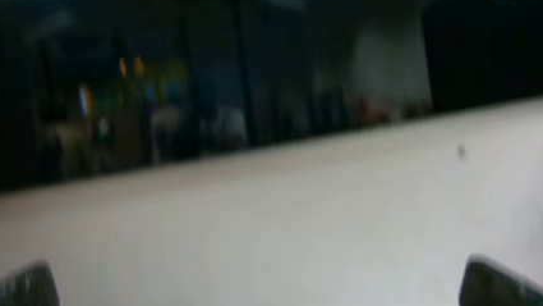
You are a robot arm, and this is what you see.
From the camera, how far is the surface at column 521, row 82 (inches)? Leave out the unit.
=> 29.9
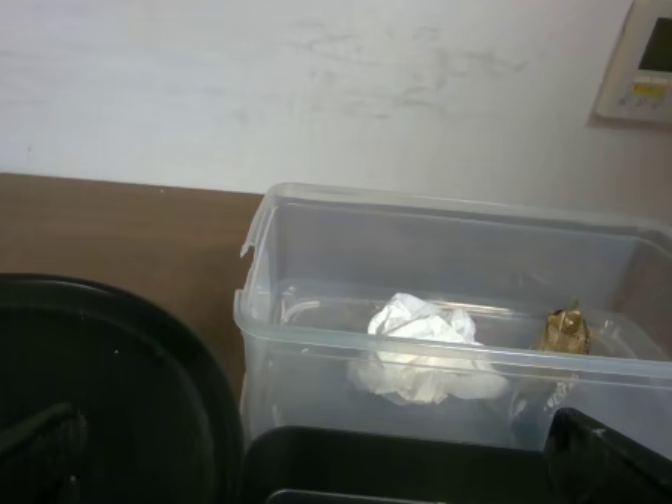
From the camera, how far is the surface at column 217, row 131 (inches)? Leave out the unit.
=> 22.8
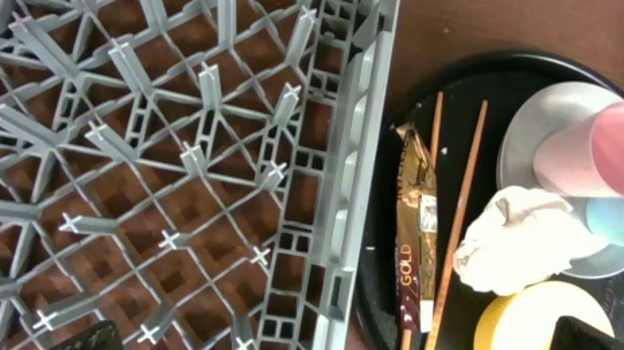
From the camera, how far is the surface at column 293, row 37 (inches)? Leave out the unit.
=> 13.4
